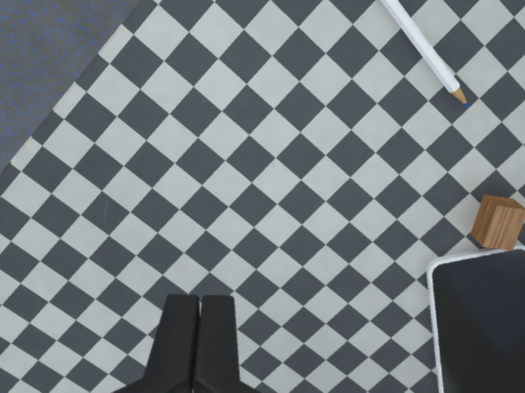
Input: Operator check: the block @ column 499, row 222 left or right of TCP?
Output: right
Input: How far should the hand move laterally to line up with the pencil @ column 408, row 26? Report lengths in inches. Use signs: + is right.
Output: +4.3
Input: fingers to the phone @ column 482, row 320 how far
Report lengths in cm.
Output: 35.3
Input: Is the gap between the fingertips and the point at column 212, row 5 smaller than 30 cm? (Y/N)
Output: Y.
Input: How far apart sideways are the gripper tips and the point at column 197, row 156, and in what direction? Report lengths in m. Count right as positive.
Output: -0.027
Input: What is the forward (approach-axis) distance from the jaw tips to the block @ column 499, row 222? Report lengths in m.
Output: 0.202
